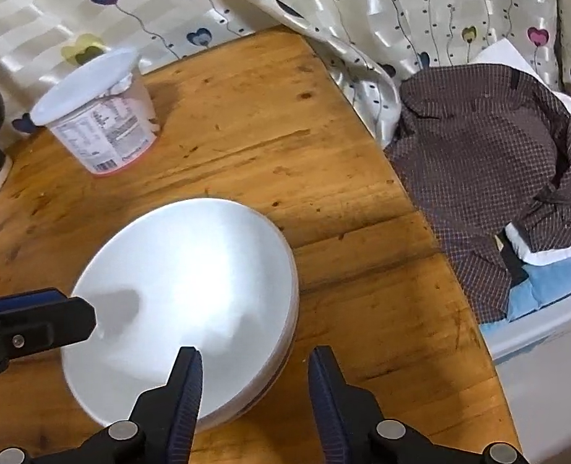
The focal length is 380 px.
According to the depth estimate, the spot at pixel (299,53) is 40.0 centimetres from the camera.
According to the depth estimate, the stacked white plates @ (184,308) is 16.7 centimetres from the camera.
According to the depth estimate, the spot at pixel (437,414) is 14.8 centimetres from the camera.
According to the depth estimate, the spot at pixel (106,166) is 32.6 centimetres from the camera.
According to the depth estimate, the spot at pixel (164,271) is 17.6 centimetres from the camera.
